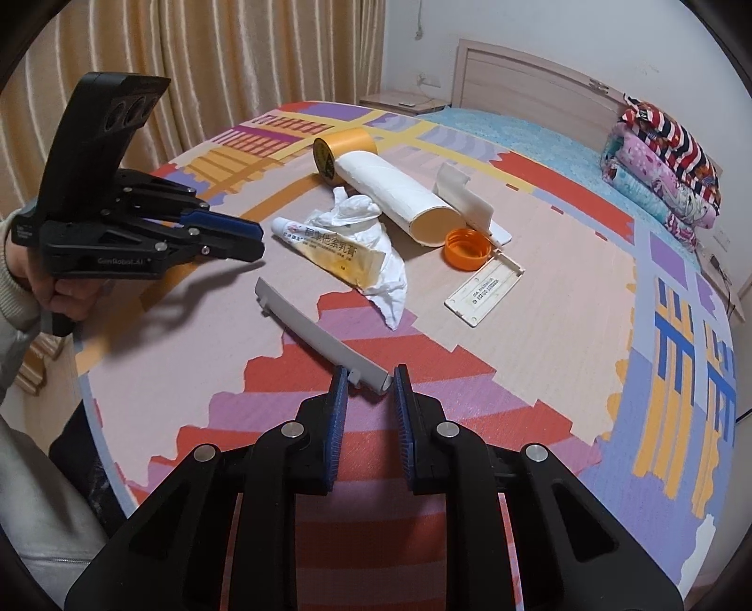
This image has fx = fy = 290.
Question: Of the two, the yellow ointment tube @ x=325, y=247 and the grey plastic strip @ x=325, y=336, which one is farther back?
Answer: The yellow ointment tube.

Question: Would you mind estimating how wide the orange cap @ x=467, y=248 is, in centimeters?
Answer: 3.1 cm.

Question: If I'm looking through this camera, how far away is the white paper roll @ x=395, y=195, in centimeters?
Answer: 17.3 cm.

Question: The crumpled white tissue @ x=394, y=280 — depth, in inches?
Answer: 6.6 in.

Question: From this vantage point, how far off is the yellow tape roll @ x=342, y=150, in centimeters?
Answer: 20.9 cm.

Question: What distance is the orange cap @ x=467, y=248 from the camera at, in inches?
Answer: 7.1 in.

